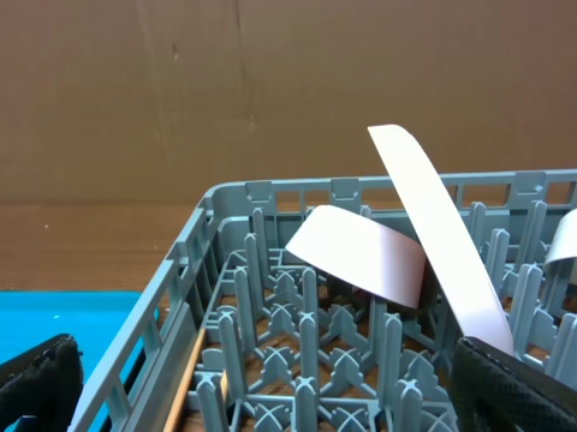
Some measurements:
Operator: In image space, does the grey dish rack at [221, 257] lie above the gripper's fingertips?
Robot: Yes.
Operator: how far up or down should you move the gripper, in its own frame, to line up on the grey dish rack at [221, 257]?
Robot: Down 15.7 cm.
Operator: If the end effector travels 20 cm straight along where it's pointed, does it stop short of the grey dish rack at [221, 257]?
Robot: Yes.
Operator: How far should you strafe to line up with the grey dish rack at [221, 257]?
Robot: Left 5.0 cm.
